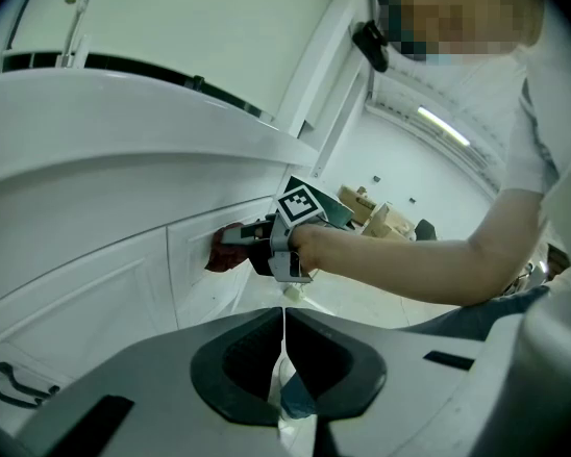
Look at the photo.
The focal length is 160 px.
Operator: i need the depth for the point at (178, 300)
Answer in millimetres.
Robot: 257 millimetres or so.
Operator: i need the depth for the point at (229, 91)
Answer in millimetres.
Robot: 678 millimetres or so.
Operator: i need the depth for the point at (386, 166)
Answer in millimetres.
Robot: 3558 millimetres or so.
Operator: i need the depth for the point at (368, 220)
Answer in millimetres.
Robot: 3021 millimetres or so.
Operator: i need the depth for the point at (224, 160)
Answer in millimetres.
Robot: 195 millimetres or so.
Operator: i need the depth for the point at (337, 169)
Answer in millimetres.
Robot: 3953 millimetres or so.
